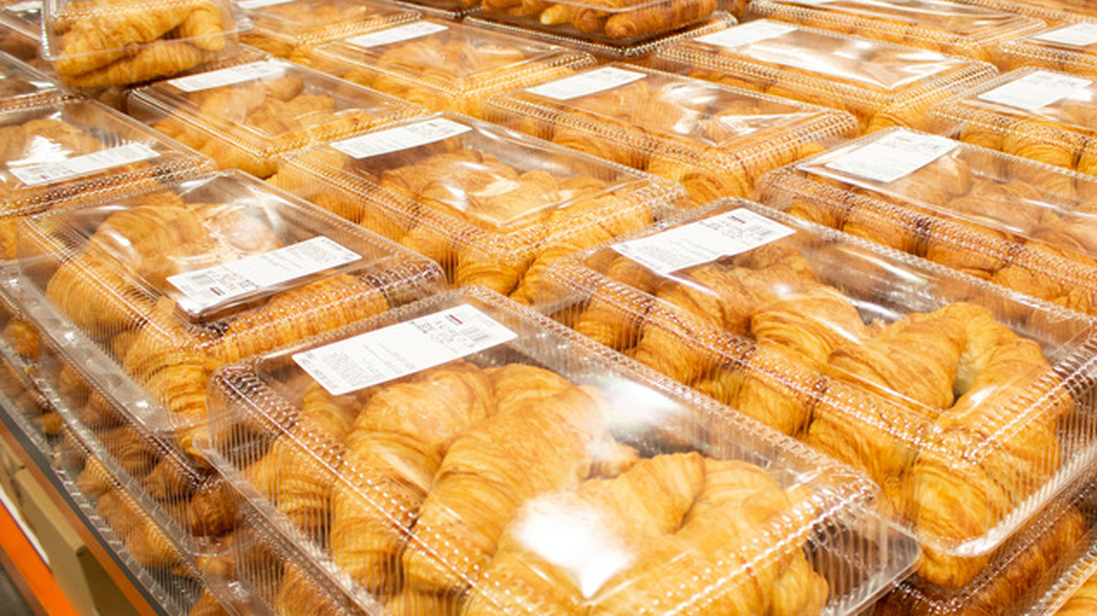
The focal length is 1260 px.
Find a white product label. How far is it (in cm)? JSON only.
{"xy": [402, 350], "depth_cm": 66.1}
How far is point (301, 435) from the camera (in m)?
0.618
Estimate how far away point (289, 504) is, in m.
0.606
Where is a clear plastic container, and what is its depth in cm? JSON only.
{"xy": [872, 365], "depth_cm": 65.4}
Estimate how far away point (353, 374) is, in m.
0.642
